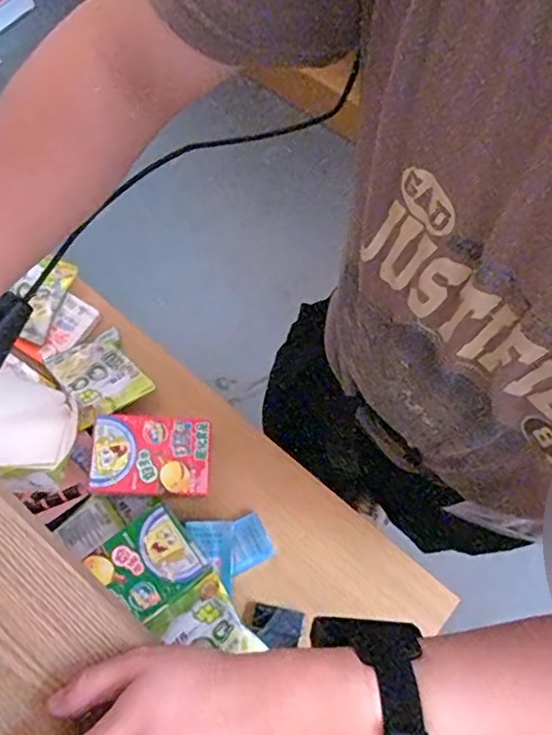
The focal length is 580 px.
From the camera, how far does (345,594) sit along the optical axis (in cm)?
67.7

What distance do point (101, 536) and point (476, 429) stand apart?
0.480 metres

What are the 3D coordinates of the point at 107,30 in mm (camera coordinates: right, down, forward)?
(-102, -203, 351)

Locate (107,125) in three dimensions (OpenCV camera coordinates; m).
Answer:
(-0.108, -0.155, 0.372)

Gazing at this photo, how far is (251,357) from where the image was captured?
5.278 feet

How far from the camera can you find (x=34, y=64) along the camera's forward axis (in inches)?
14.02

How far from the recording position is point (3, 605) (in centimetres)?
36.7

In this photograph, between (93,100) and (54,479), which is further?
(54,479)

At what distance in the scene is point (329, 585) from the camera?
0.684 meters

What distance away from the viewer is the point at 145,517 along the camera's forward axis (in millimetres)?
640

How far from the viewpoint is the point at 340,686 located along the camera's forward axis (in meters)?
0.309

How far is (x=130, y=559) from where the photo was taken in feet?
2.080

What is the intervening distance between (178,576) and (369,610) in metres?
0.220

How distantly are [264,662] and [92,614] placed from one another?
117 mm

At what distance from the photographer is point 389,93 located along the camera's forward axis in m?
0.288

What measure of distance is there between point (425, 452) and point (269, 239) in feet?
4.154

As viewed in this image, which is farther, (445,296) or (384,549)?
(384,549)

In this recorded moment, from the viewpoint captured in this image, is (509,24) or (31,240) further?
(31,240)

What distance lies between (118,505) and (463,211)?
0.559m

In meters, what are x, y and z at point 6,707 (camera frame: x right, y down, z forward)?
(-0.161, 0.203, 0.349)

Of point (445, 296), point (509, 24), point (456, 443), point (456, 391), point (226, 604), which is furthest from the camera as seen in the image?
point (226, 604)

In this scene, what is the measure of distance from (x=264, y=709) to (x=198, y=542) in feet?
1.231

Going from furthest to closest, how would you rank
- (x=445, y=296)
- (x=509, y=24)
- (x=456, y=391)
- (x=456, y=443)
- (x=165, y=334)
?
(x=165, y=334) → (x=456, y=443) → (x=456, y=391) → (x=445, y=296) → (x=509, y=24)
